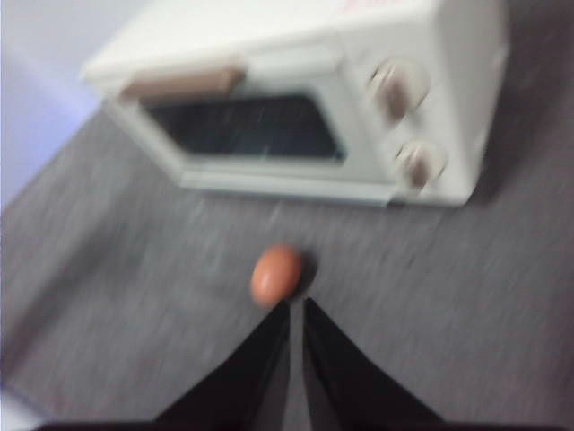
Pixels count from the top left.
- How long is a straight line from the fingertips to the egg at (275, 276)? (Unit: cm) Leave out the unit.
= 23.9
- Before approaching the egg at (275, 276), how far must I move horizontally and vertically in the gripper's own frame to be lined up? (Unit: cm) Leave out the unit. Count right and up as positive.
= [-1.7, -11.0]
